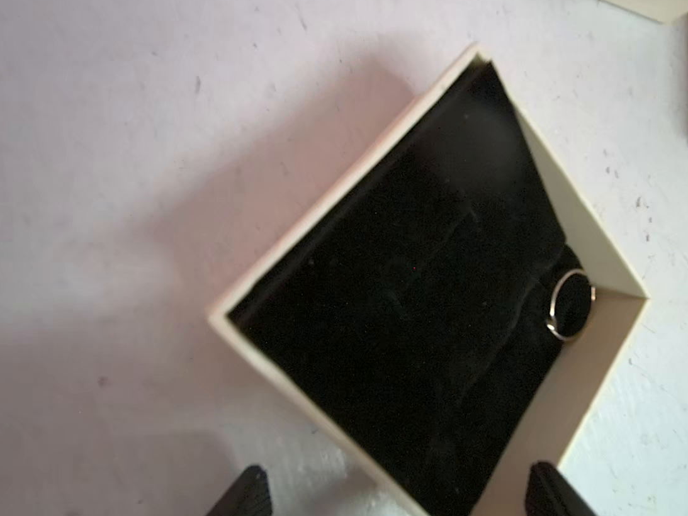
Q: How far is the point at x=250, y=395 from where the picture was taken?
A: The point at x=250, y=395 sits about 11 cm away.
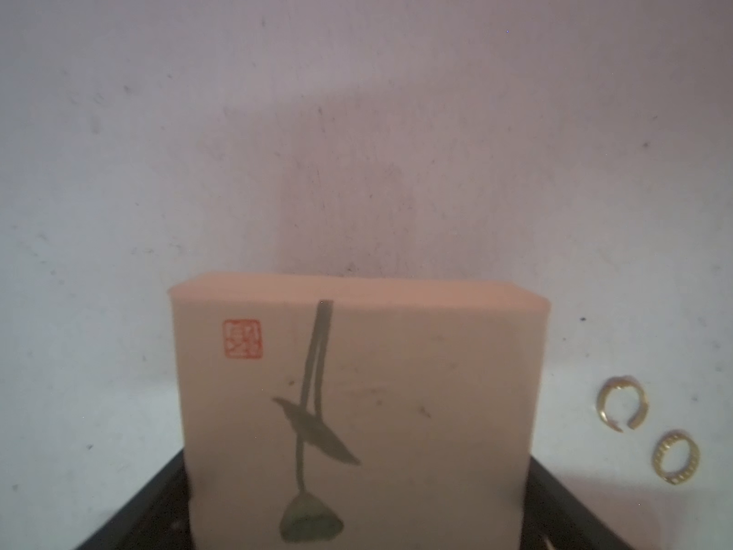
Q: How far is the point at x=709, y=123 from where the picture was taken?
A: The point at x=709, y=123 sits about 13 cm away.
